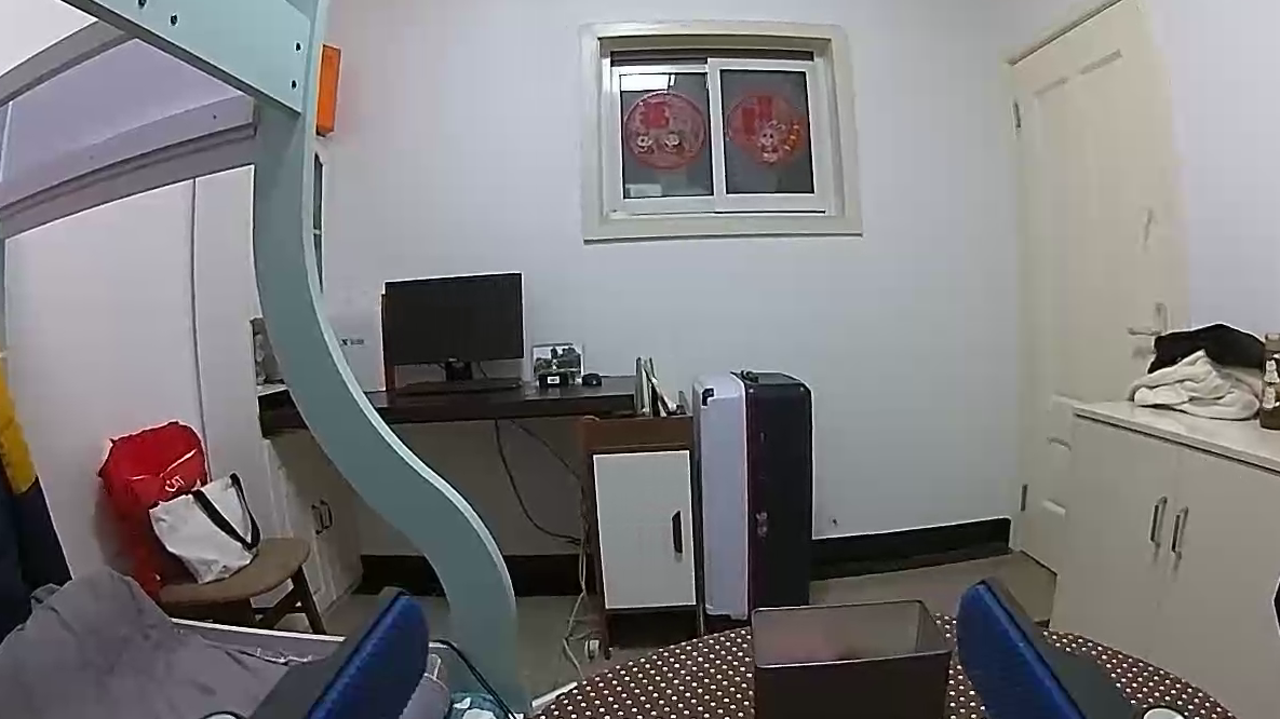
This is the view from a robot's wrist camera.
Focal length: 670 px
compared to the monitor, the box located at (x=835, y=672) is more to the right in this shot.
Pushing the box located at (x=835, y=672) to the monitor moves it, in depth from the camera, farther
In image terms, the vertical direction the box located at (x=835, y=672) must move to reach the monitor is up.
